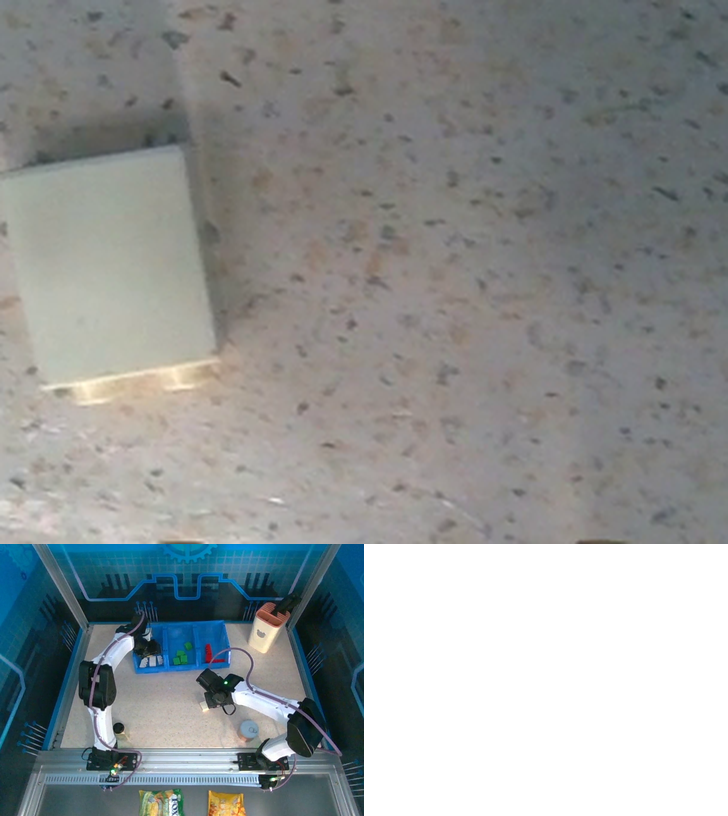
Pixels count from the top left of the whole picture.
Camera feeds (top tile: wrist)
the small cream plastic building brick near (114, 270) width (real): 3 cm.
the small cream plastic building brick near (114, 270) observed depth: 16 cm.
